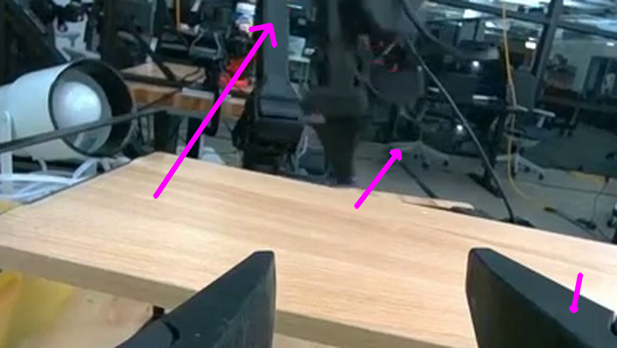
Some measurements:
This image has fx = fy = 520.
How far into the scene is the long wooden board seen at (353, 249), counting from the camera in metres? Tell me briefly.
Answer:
Maybe 0.29 metres.
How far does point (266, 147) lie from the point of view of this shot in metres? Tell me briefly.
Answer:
Close to 0.73 metres.
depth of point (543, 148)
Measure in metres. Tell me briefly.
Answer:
Around 4.40 metres.
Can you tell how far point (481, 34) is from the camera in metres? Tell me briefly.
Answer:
The depth is 4.35 metres.
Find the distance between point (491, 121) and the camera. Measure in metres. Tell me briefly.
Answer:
I'd estimate 4.43 metres.
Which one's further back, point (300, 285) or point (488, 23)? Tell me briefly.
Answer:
Point (488, 23) is more distant.
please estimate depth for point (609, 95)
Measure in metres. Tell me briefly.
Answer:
It's about 4.20 metres away.
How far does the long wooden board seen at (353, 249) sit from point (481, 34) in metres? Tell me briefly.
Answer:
It's about 4.46 metres.
